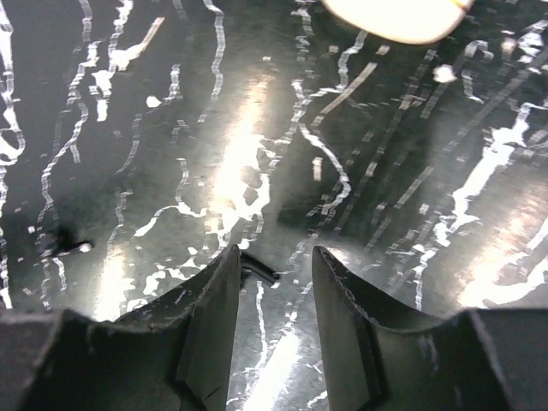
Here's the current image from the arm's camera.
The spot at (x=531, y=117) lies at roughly 131 mm from the camera.
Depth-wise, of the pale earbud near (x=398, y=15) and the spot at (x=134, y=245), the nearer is the pale earbud near (x=398, y=15).
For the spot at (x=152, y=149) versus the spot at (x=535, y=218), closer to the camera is the spot at (x=535, y=218).
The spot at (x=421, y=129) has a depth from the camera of 143 mm.
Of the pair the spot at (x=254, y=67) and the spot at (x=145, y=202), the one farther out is the spot at (x=145, y=202).
